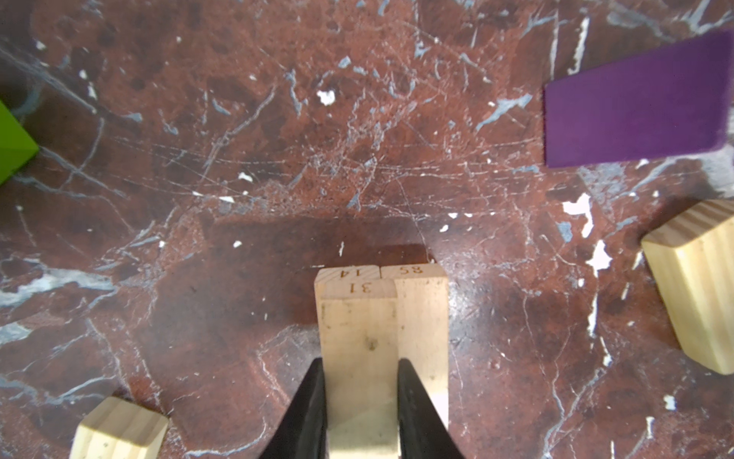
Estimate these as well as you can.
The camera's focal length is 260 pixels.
Which of the purple block located at (646, 106) or the wood block located at (421, 281) would come nearer the other if slid leftward in the camera's view?
the purple block
If this photo were flipped upside down, would the purple block located at (646, 106) appear above the wood block located at (421, 281)?
no
To avoid crossing, the arm entering from the image's left edge should take which object, the purple block located at (646, 106) or the wood block located at (421, 281)?
the wood block
